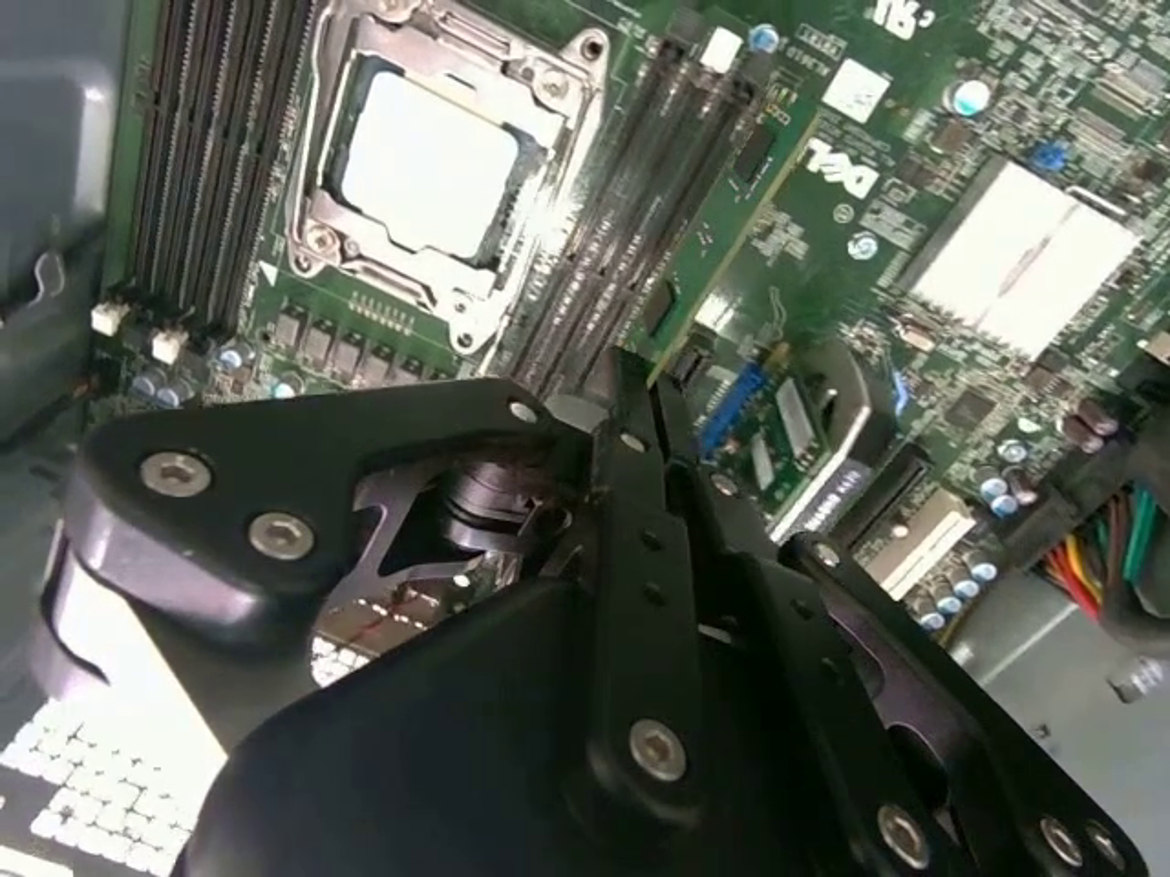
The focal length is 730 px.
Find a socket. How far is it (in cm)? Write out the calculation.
Position in the image: (428, 174)
Endpoints: (300, 148), (570, 200)
Apparent size = sqrt((570 - 300)**2 + (200 - 148)**2) = 275 px
Real size ~ 7.9 cm
Depth = focal length * real size / apparent size = 730 * 7.9 / 275 = 21.0 cm
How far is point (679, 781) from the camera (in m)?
0.063
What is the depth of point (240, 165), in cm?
21.5
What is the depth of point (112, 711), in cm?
7.6
